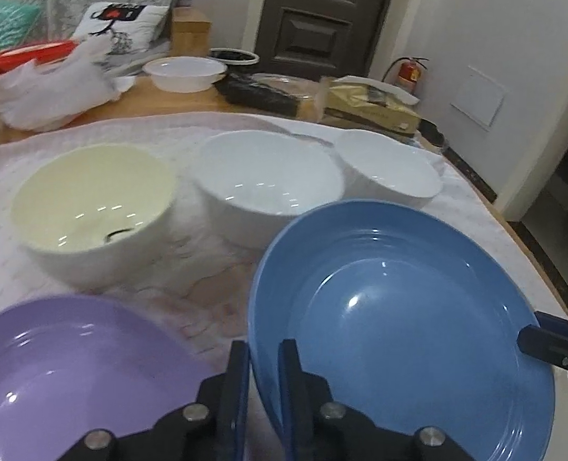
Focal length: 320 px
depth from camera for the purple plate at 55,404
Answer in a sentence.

It's roughly 13.2cm from the lens.

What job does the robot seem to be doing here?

Picking up or moving a plate

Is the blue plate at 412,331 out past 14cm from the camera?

yep

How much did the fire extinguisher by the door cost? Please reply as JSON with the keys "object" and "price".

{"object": "fire extinguisher", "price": "can't tell from the photo"}

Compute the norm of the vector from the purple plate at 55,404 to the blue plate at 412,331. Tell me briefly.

Just about 22.3cm.

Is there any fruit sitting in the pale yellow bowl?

No, there isn't.

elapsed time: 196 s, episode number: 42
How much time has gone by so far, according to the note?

According to the note, 196 seconds have gone by.

